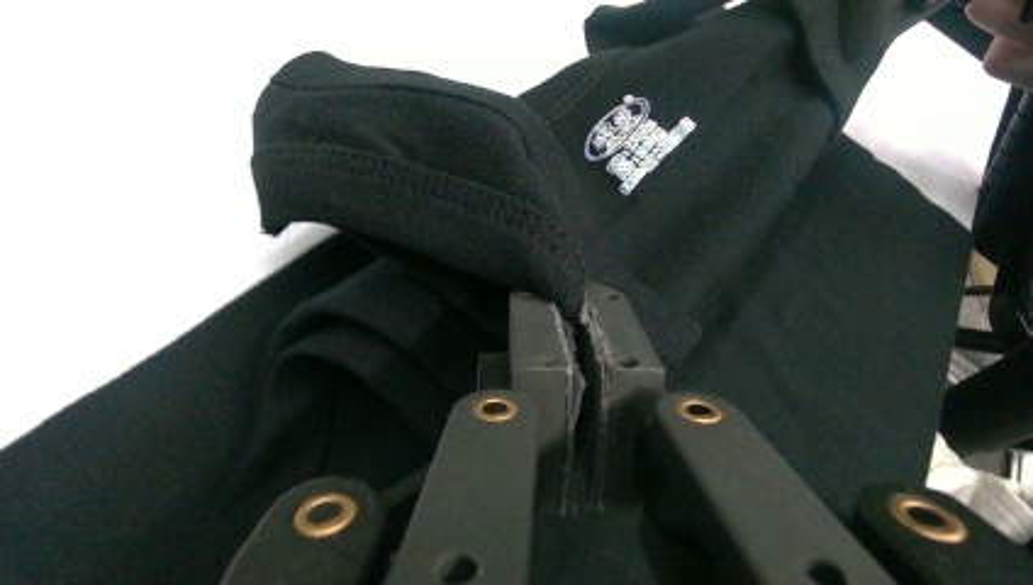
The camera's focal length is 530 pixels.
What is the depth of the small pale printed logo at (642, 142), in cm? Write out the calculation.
True span ~ 2.1 cm
Endpoints: (612, 112), (660, 160)
Span in the image = sqrt((660 - 612)**2 + (160 - 112)**2) = 68 px
Distance from the camera = focal length * true span / span in the image = 530 * 2.1 / 68 = 16.4 cm
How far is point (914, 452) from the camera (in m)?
0.204
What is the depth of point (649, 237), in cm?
15.0
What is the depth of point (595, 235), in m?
0.141
